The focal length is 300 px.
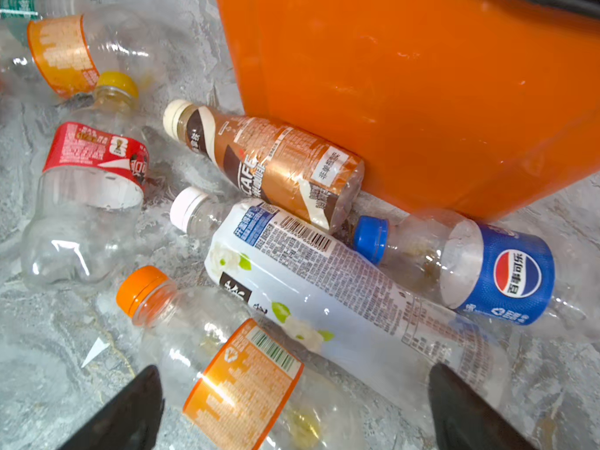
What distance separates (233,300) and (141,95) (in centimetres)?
20.2

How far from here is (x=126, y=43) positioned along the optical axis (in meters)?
0.23

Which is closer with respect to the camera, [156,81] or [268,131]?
[268,131]

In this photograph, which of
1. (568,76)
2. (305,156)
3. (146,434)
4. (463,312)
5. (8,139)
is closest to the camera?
(146,434)

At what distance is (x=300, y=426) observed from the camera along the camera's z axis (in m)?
0.14

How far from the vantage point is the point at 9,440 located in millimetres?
183

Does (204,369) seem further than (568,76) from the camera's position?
Yes

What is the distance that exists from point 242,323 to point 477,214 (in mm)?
174

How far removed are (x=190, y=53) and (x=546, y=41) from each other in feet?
0.97

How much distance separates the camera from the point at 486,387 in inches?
5.82

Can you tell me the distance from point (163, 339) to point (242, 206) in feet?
0.27

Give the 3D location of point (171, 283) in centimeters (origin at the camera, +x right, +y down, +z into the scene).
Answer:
(-8.1, 3.4, 18.5)

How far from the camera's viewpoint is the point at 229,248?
0.17 m

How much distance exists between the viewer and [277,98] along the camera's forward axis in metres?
0.20

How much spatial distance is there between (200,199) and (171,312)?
0.07 meters

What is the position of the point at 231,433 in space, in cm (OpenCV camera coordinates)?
(-3.3, 9.3, 14.3)

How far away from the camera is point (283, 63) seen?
0.576ft

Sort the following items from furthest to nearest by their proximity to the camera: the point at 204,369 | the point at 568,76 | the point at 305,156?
the point at 305,156, the point at 204,369, the point at 568,76

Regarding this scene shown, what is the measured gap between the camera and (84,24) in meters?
0.22

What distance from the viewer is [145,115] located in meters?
0.27

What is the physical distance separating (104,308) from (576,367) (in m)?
0.34

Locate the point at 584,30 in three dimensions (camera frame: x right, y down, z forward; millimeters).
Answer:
(91, -59, 94)
